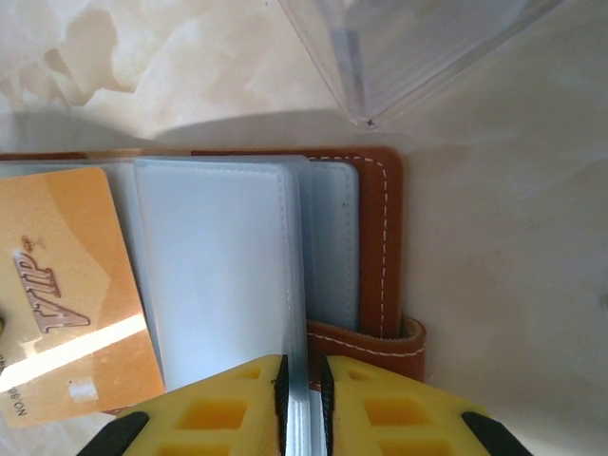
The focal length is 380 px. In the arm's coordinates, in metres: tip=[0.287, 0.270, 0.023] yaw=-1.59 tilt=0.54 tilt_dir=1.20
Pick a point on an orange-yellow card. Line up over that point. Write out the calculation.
Orange-yellow card: at (66, 294)
Spot straight below the gripper: (306, 373)
Gap right in the image ≈ -0.081 m
Gap up in the image ≈ 0.007 m
Image right, in the arm's axes = (cos(yaw), sin(yaw)) = (cos(-1.59), sin(-1.59)) = (-0.019, -1.000)
Image up, in the arm's axes = (-sin(yaw), cos(yaw)) = (1.000, -0.019)
Move = gap right × image right + gap up × image up = -0.081 × (-0.019, -1.000) + 0.007 × (1.000, -0.019) = (0.009, 0.081) m
New position = tip + move = (0.287, 0.270) + (0.009, 0.081) = (0.296, 0.351) m
Distance to move = √(0.009² + 0.081²) = 0.081 m
Lined up before the move (within 0.02 m)? 0.081 ≥ 0.02, so no
